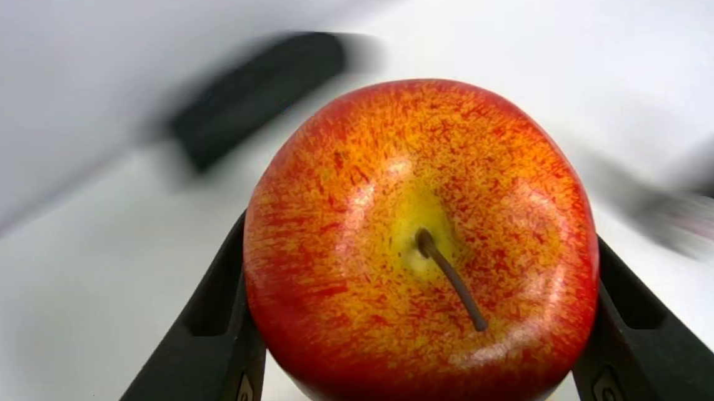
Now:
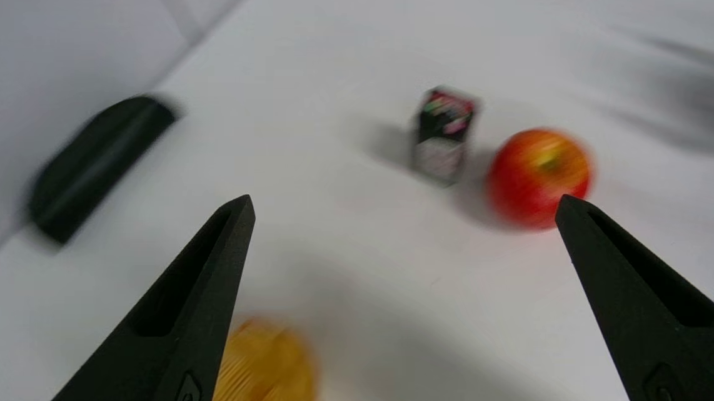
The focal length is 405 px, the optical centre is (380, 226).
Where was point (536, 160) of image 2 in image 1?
out of view
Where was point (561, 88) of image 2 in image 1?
out of view
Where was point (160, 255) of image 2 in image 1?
hidden
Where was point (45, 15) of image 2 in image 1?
out of view
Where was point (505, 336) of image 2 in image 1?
out of view
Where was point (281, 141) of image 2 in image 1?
hidden
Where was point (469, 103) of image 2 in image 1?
out of view
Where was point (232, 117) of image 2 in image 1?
hidden
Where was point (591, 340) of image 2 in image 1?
out of view
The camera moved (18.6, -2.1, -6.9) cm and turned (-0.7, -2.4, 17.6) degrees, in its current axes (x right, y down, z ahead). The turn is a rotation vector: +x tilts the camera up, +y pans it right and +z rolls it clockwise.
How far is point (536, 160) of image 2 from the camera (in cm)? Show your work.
Match in image 1: out of view, so can't triangulate
Estimated depth ≈ 30.2 cm
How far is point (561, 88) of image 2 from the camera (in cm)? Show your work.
Match in image 1: out of view, so can't triangulate
Estimated depth ≈ 40.9 cm
